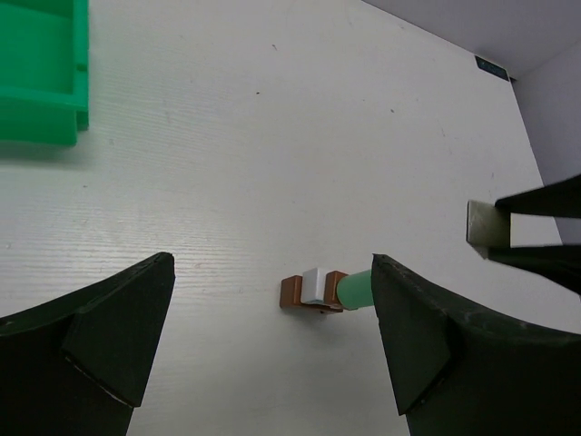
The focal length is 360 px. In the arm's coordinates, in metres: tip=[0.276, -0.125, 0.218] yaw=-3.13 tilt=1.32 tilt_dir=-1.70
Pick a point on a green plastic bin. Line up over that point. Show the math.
Green plastic bin: pixel (43, 32)
Going straight down, the gripper lands at: (167, 319)
Offset right in the image ≈ -0.155 m
Offset up in the image ≈ 0.260 m
Image right, in the arm's axes = (cos(yaw), sin(yaw)) = (cos(-3.13), sin(-3.13)) = (-1.000, -0.012)
Image up, in the arm's axes = (-sin(yaw), cos(yaw)) = (0.012, -1.000)
Move = offset right × image right + offset up × image up = -0.155 × (-1.000, -0.012) + 0.260 × (0.012, -1.000) = (0.158, -0.258) m
Goal = tip + move = (0.276, -0.125) + (0.158, -0.258) = (0.434, -0.383) m
Length of the move = √(0.158² + (-0.258)²) = 0.303 m
Already lined up (within 0.02 m)? 0.303 ≥ 0.02, so no
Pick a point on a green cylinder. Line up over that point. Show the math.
Green cylinder: pixel (354, 288)
Going straight down, the gripper lands at: (167, 319)
Offset right in the image ≈ 0.127 m
Offset up in the image ≈ 0.023 m
Image right, in the arm's axes = (cos(yaw), sin(yaw)) = (cos(-3.13), sin(-3.13)) = (-1.000, -0.012)
Image up, in the arm's axes = (-sin(yaw), cos(yaw)) = (0.012, -1.000)
Move = offset right × image right + offset up × image up = 0.127 × (-1.000, -0.012) + 0.023 × (0.012, -1.000) = (-0.127, -0.025) m
Goal = tip + move = (0.276, -0.125) + (-0.127, -0.025) = (0.149, -0.150) m
Length of the move = √((-0.127)² + (-0.025)²) = 0.129 m
Already lined up (within 0.02 m)? 0.129 ≥ 0.02, so no
